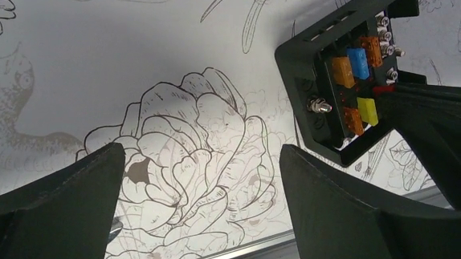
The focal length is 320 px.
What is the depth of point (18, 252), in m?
0.067
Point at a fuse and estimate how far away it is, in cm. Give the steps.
Position in the image: (342, 70)
Endpoints: (339, 57), (346, 87)
Size in the image = √((346 - 339)² + (87 - 57)²) = 31 px
Physical size ≈ 1.8 cm
Depth = focal length × physical size / size in the image = 320 × 1.8 / 31 = 18.6 cm
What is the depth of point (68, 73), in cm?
14.8
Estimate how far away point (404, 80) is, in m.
0.218
